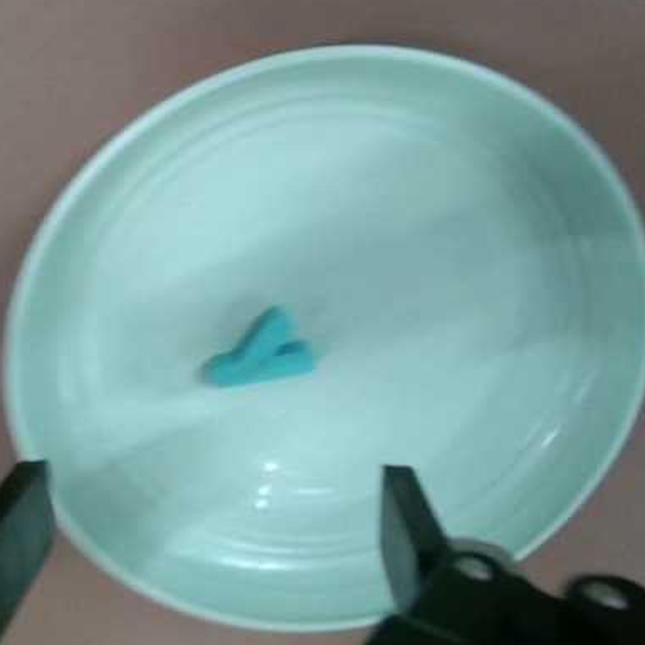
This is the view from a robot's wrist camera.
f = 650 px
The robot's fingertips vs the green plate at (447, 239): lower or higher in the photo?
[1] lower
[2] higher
1
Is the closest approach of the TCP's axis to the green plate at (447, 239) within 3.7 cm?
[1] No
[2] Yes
1
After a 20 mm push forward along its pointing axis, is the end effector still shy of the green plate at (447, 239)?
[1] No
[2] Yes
2
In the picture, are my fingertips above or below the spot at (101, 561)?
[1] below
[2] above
2
